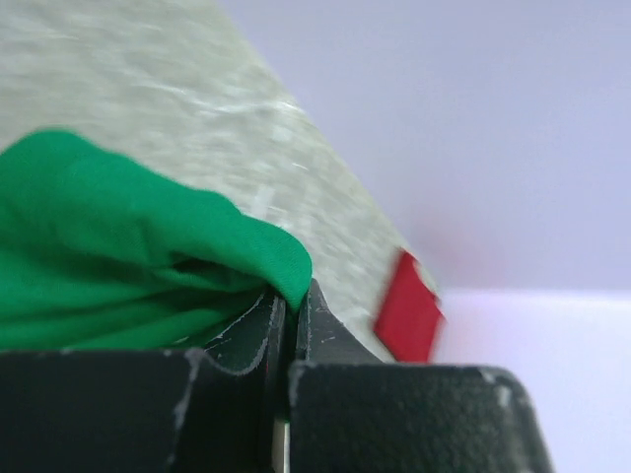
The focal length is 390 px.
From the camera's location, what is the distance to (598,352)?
798 millimetres

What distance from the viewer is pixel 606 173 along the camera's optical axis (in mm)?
588

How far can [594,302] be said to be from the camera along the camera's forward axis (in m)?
0.860

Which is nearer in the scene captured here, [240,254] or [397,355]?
[240,254]

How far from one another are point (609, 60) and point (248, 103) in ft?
1.547

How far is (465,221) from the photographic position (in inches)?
31.57

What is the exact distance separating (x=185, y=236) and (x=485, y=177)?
0.661 metres

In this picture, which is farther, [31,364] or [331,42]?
[331,42]

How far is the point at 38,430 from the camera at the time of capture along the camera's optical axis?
0.030 metres

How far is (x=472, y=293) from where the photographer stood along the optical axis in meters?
1.043

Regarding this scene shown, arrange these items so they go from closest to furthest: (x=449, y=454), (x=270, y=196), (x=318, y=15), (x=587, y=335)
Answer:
(x=449, y=454)
(x=318, y=15)
(x=270, y=196)
(x=587, y=335)

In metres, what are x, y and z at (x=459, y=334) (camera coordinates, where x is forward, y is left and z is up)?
(0.996, -0.378, -0.248)

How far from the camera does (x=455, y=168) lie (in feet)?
2.256

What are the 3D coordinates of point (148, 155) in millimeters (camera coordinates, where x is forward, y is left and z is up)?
(464, 200, 101)

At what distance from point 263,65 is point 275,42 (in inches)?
1.57

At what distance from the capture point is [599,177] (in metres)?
0.598

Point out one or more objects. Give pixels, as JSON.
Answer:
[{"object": "green t-shirt", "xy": [118, 256]}]

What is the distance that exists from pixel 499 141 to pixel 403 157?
164 mm
